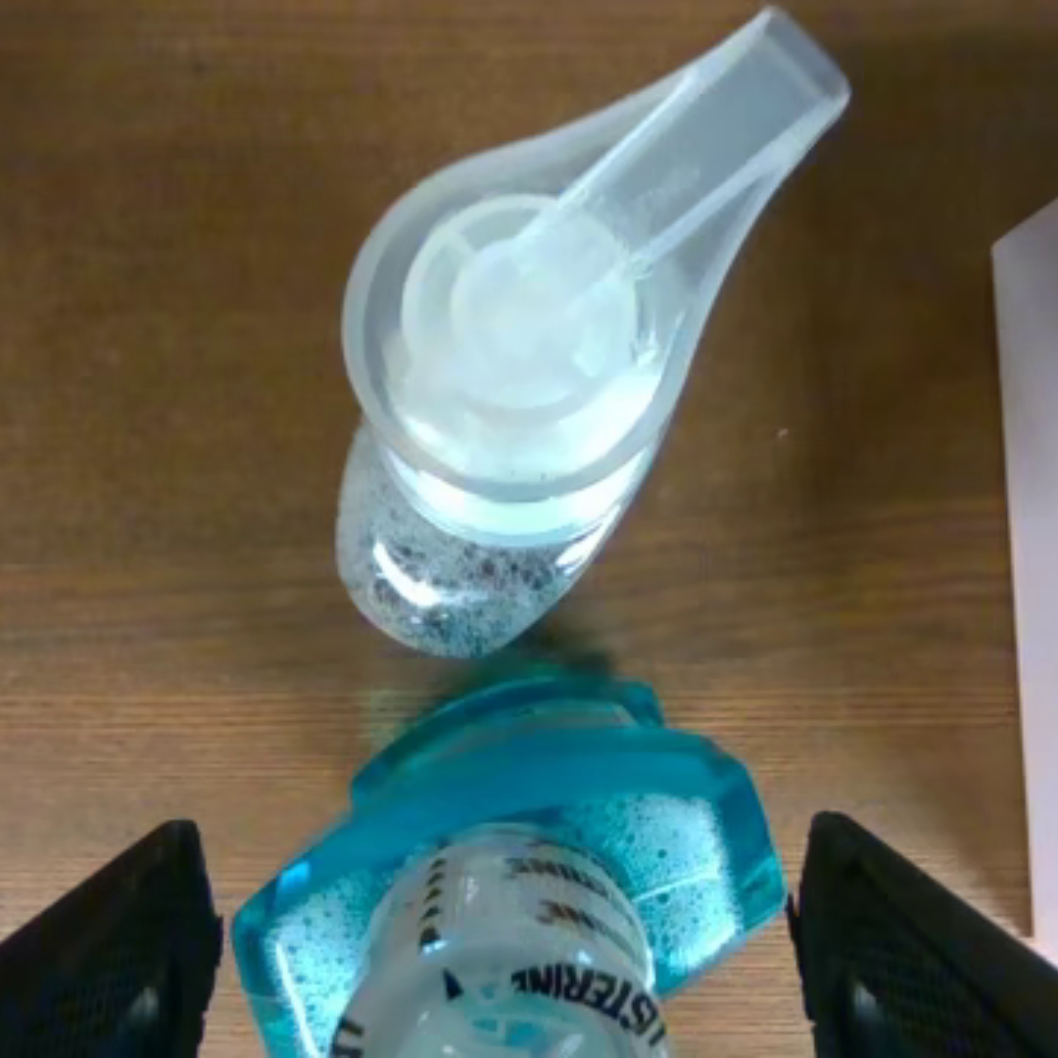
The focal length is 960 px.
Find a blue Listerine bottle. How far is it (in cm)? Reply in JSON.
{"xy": [542, 877], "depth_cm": 10.6}
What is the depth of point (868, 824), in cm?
25.2
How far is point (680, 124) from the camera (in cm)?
9.3
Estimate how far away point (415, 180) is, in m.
0.26
